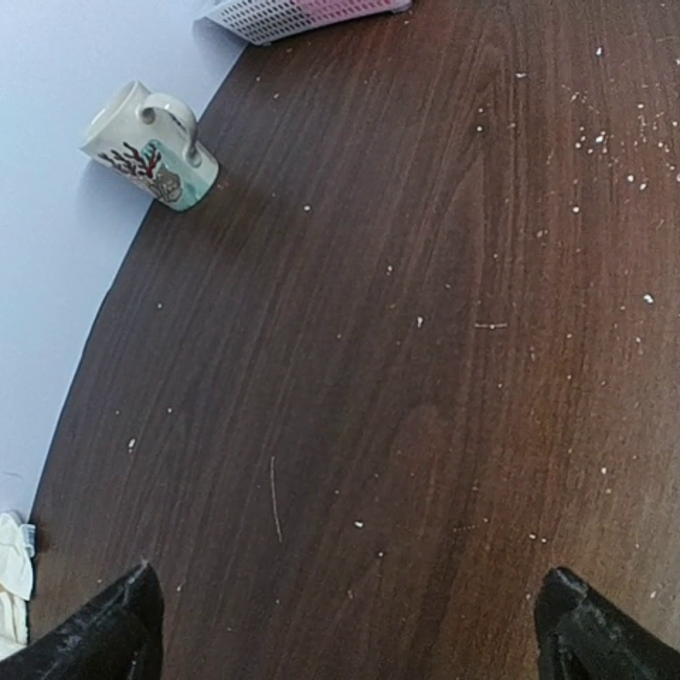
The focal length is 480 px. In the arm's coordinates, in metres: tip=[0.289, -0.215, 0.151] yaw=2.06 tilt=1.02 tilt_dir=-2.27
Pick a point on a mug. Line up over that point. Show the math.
Mug: at (140, 135)
Where the gripper would land: (504, 587)
Error right in the picture ≈ -0.247 m
Error up in the picture ≈ 0.375 m
Picture right, in the arm's axes = (cos(yaw), sin(yaw)) = (cos(2.06), sin(2.06)) = (-0.470, 0.883)
Picture up, in the arm's axes = (-sin(yaw), cos(yaw)) = (-0.883, -0.470)
Move = error right * picture right + error up * picture up = -0.247 * (-0.470, 0.883) + 0.375 * (-0.883, -0.470) = (-0.215, -0.394) m
Target = tip + move = (0.289, -0.215) + (-0.215, -0.394) = (0.074, -0.609) m
Length of the move = sqrt((-0.215)^2 + (-0.394)^2) = 0.449 m
Lined up to begin with (within 0.02 m)? 0.449 >= 0.02, so no
